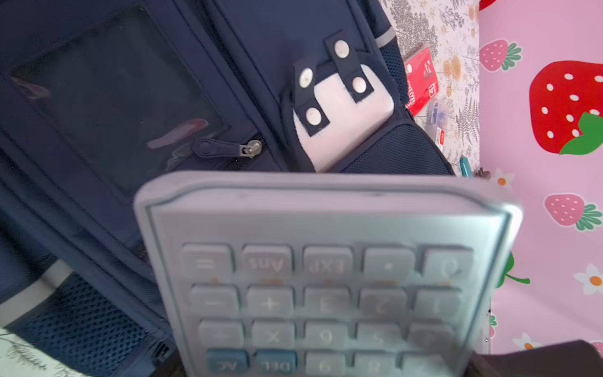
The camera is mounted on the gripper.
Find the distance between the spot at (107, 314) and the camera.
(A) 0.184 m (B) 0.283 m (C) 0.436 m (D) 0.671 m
A
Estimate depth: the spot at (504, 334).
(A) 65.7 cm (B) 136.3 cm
A
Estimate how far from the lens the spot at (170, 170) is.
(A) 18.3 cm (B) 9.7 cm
A
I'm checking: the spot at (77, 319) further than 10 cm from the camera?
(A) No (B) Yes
B
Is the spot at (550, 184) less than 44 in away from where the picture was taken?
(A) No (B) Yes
B
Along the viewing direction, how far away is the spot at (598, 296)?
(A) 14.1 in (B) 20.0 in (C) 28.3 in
B
